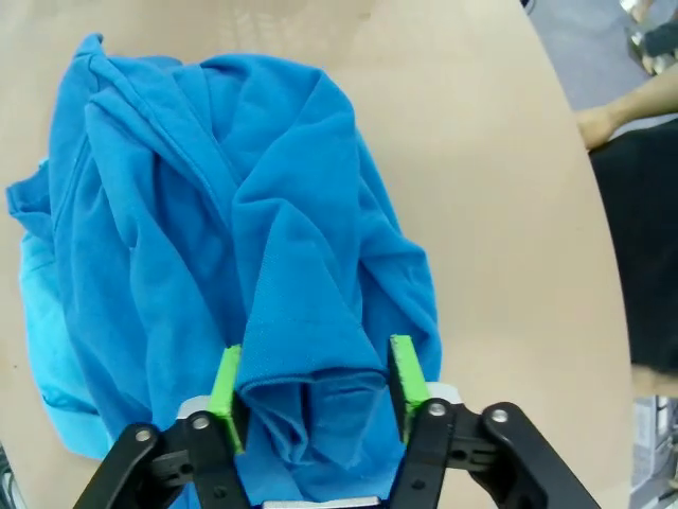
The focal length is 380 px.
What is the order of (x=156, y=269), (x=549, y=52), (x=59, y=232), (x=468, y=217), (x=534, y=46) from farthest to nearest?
(x=549, y=52) → (x=534, y=46) → (x=468, y=217) → (x=59, y=232) → (x=156, y=269)

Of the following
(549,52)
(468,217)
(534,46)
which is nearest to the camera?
(468,217)

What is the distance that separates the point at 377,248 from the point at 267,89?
106 millimetres

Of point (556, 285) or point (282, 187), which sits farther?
point (556, 285)

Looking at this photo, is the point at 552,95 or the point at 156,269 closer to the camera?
the point at 156,269

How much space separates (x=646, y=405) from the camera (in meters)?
1.16

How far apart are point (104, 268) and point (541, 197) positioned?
32.4 cm

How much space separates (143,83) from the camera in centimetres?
16.3

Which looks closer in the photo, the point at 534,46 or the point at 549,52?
the point at 534,46

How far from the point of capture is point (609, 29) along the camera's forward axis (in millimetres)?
1443

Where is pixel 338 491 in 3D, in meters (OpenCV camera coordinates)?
(-0.001, 0.137, 0.205)

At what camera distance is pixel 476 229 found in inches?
11.19

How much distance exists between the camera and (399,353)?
5.06 inches

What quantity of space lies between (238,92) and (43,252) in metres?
0.18

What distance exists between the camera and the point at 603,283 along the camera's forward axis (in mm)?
298

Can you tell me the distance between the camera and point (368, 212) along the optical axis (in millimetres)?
213

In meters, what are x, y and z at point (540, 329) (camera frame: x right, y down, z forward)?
(0.166, 0.053, 0.285)

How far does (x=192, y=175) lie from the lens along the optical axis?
16.0cm

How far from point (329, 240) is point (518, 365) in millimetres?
203

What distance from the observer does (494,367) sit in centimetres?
27.7

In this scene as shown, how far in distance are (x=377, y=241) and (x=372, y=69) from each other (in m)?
0.16

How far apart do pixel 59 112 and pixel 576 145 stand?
0.43 meters

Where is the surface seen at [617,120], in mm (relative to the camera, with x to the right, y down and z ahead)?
(391, -204, 415)
